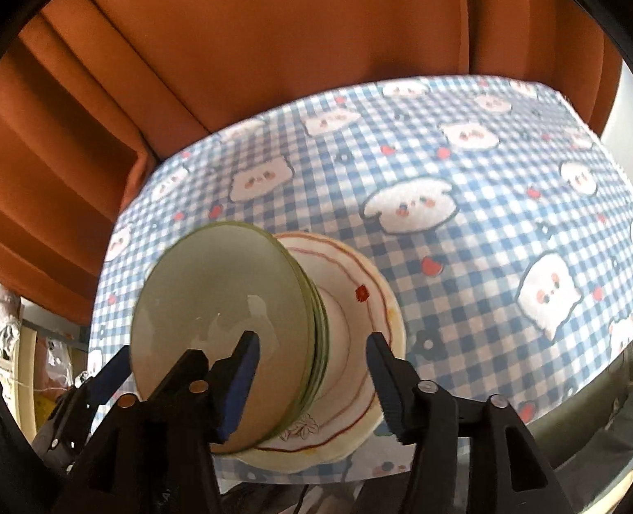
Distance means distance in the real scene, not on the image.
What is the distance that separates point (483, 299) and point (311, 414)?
0.183 m

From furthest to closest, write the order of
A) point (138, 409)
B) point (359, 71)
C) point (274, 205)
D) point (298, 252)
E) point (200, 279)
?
point (359, 71) → point (274, 205) → point (298, 252) → point (200, 279) → point (138, 409)

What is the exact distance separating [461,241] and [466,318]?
82mm

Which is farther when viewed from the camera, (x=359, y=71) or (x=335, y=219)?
(x=359, y=71)

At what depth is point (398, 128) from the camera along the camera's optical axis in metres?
0.340

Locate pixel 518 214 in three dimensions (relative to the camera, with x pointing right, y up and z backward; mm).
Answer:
(242, 56, -228)

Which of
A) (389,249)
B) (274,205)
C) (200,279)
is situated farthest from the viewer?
(274,205)

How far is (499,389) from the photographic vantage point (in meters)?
0.157

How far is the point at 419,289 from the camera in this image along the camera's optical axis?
0.726ft

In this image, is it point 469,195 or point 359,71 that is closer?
point 469,195

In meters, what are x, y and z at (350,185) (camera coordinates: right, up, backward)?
(0.042, 0.088, -0.301)

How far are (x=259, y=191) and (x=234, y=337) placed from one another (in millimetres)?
237

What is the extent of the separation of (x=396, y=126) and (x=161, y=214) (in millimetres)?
419

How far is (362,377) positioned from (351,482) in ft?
0.381

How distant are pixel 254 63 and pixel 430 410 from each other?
512 mm

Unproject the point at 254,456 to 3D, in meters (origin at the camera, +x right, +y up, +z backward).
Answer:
(-0.047, -0.149, -0.142)

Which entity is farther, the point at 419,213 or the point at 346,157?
the point at 346,157

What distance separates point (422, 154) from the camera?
0.993 feet

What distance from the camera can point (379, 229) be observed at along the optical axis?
262 mm

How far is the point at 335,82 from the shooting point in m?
0.414

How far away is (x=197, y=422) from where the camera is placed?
2.10 inches

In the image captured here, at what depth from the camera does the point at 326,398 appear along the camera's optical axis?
0.532 feet

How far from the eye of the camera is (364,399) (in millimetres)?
144
